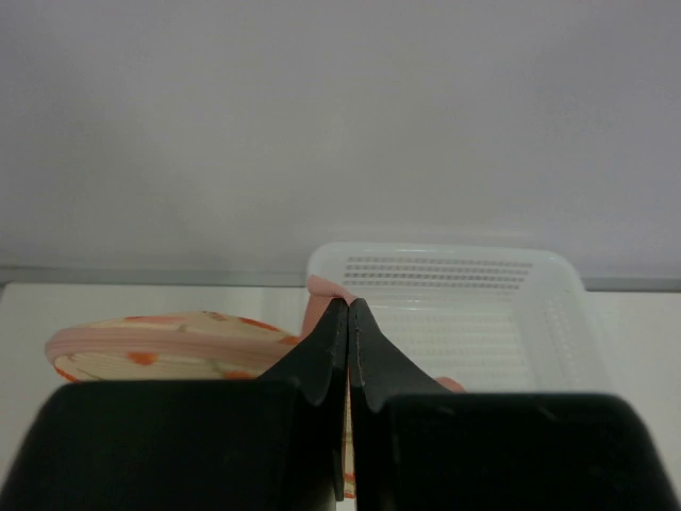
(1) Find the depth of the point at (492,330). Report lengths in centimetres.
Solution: roughly 58.6 centimetres
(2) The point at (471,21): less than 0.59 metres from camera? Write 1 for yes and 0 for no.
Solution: 1
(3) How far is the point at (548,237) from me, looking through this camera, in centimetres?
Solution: roughly 55.7 centimetres
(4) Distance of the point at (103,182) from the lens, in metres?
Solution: roughly 0.405 metres
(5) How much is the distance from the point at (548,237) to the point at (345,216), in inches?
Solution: roughly 11.2 inches
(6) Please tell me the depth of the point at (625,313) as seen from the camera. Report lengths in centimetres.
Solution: roughly 64.4 centimetres
